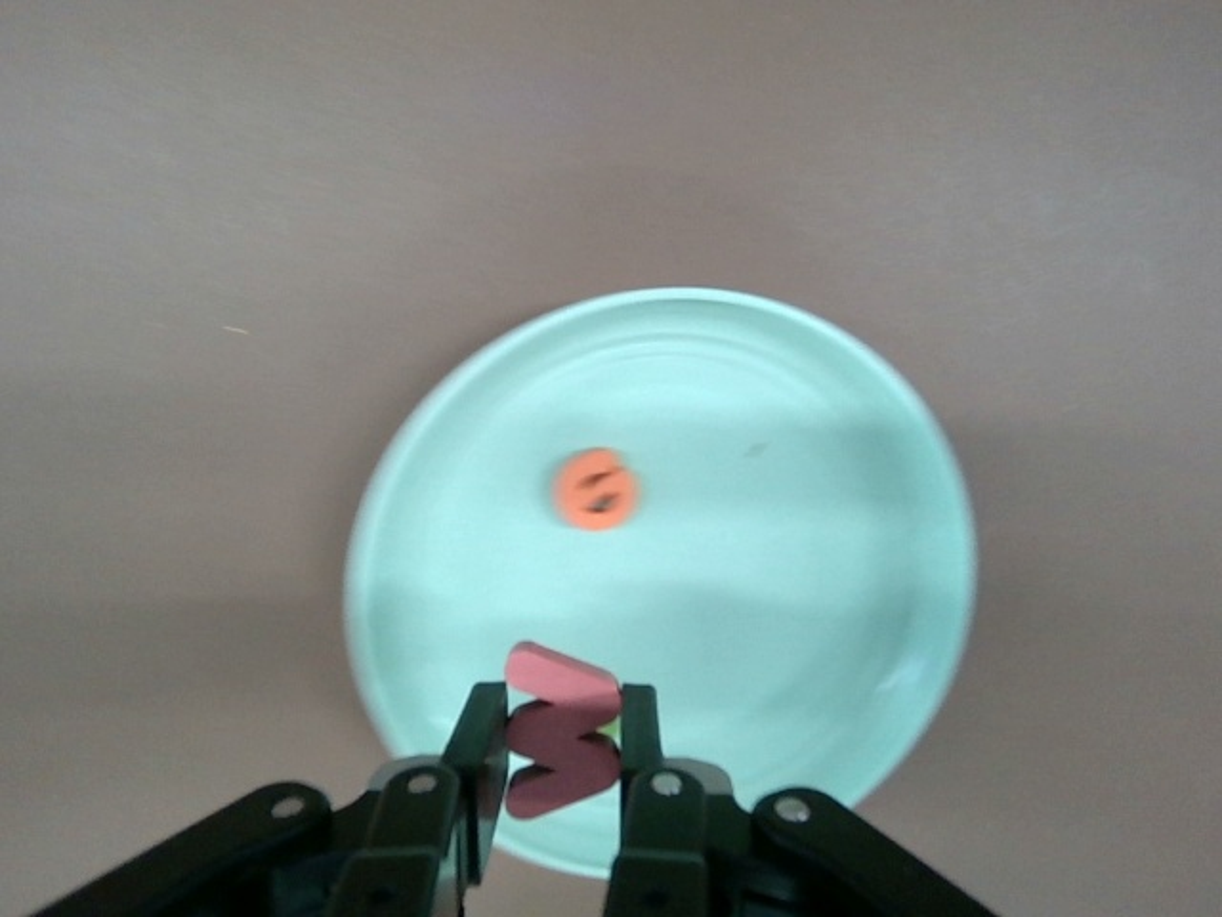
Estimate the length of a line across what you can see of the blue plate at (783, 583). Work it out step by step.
Physical span ≈ 19.6 cm
Edge pixels: (365, 495), (972, 582)
Apparent span = √((972 − 365)² + (582 − 495)²) = 613 px
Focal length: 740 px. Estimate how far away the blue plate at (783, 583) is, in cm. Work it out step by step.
Depth = focal length × physical span ÷ apparent span = 740 × 19.6 ÷ 613 = 23.7 cm
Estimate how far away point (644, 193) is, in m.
0.233
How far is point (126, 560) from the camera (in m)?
0.237
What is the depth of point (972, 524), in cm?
26.7
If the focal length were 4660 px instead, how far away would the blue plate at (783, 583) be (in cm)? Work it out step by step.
Depth = focal length × physical span ÷ apparent span = 4660 × 19.6 ÷ 613 = 149.0 cm
